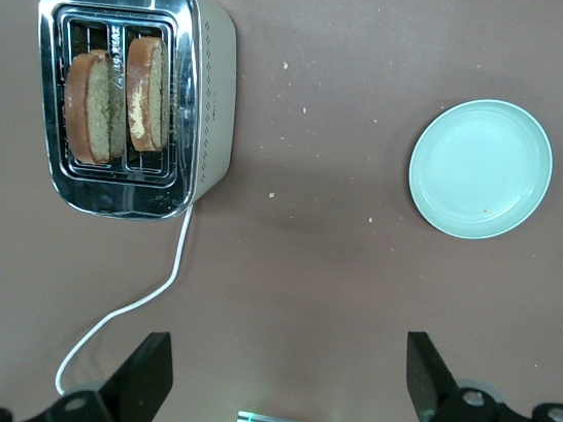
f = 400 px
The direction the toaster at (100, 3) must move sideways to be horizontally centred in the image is right.
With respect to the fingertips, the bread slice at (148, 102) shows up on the left side of the frame.
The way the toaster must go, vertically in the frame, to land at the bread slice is down.
